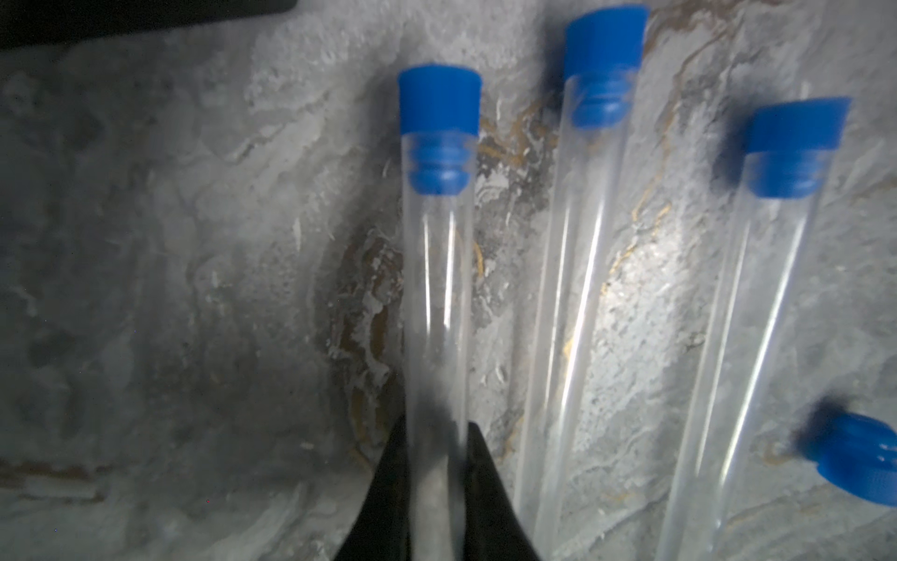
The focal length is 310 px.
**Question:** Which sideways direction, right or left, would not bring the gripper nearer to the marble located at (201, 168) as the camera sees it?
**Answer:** right

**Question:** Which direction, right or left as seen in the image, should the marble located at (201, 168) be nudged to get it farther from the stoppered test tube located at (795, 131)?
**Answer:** left

